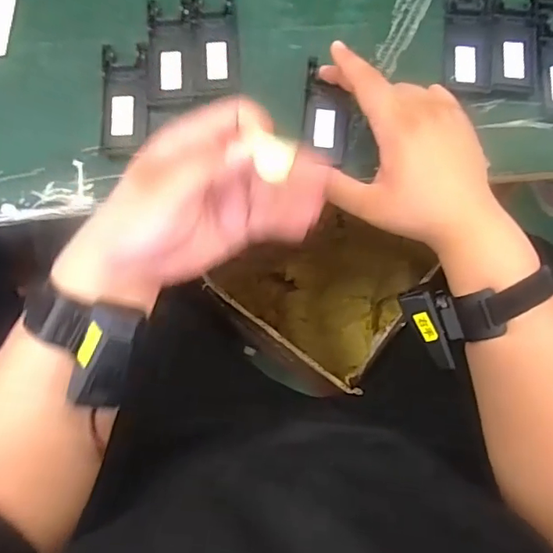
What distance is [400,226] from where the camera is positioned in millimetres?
379

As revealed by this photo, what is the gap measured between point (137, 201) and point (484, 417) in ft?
0.993

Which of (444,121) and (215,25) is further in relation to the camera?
(215,25)

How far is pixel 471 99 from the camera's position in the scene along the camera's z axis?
0.430m

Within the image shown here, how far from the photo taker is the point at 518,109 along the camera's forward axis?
1.398 feet

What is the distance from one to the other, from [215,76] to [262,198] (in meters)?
0.168

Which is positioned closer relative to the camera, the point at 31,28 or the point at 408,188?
the point at 408,188

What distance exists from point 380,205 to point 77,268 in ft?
0.704

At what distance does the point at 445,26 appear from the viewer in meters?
0.449

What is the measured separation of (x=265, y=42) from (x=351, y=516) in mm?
387

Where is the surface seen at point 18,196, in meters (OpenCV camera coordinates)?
(-0.208, -0.065, 0.438)

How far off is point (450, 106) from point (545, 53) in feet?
0.422

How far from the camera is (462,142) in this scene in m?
0.378

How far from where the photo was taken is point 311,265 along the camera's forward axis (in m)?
1.090

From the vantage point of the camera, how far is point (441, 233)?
0.366 m

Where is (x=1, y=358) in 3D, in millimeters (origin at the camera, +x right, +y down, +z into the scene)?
(-185, 56, 366)

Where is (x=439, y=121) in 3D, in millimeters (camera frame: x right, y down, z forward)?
(121, -114, 369)

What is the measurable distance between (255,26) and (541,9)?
0.256m

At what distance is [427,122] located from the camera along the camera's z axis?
36.3 centimetres

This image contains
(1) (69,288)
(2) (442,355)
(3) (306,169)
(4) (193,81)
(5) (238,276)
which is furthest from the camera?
(5) (238,276)

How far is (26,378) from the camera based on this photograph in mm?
359

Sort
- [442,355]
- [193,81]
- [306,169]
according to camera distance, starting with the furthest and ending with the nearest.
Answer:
[193,81]
[442,355]
[306,169]

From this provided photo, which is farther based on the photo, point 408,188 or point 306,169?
point 408,188
